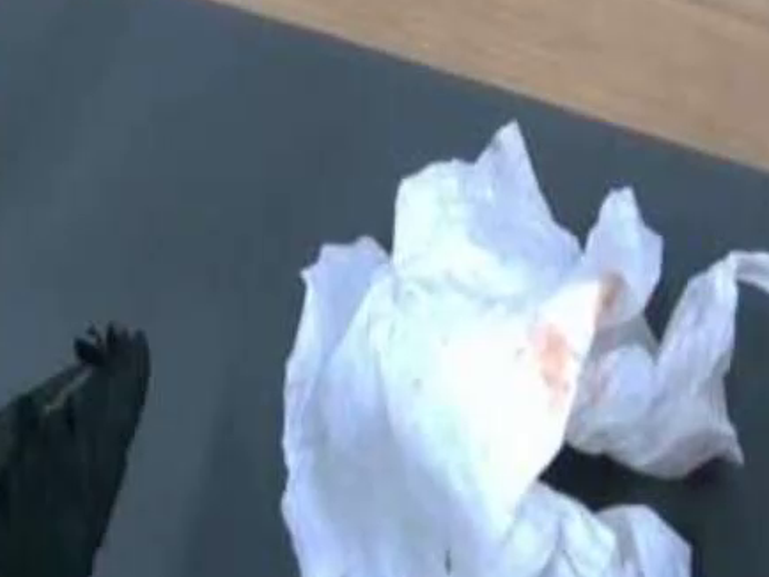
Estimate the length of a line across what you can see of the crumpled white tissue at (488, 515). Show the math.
Actual size ≈ 5.9 cm
Edge pixels: (285, 478), (690, 553)
Size in the image = sqrt((690 - 285)^2 + (553 - 478)^2) = 412 px
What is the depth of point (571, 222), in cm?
16.2
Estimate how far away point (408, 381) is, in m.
0.118
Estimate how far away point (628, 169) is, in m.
0.168
